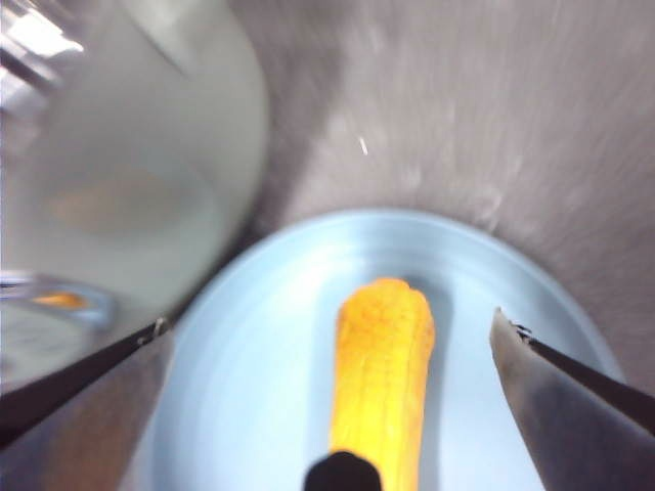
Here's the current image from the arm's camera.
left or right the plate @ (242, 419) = left
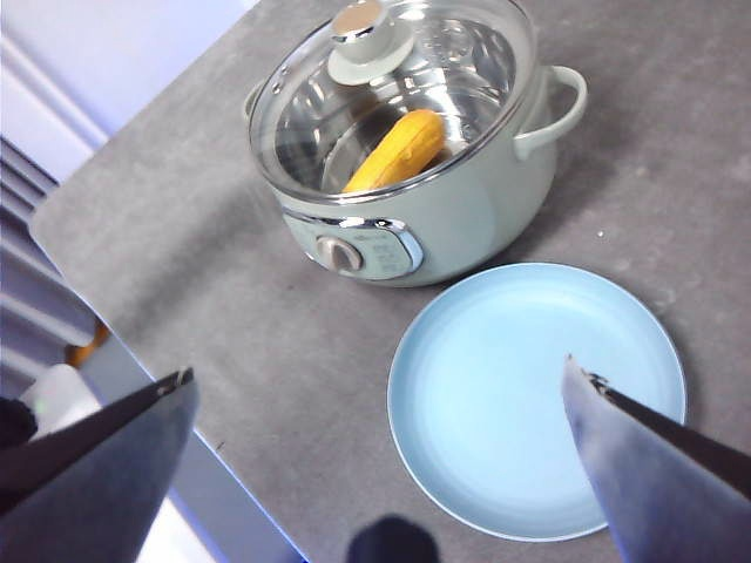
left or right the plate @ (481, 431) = right
